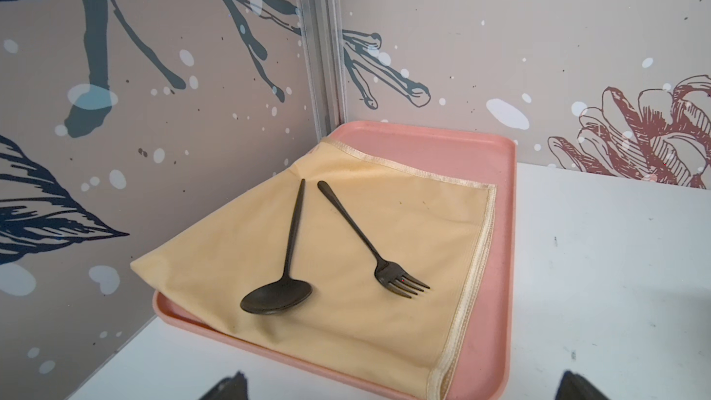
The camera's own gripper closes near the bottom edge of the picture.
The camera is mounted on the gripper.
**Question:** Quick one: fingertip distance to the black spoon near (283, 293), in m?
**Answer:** About 0.179 m

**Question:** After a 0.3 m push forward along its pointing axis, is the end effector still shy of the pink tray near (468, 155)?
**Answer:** Yes

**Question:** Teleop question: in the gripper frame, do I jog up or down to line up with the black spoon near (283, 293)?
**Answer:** Down

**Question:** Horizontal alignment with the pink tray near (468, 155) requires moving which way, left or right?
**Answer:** Right

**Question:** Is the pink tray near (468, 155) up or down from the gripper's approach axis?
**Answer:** Down

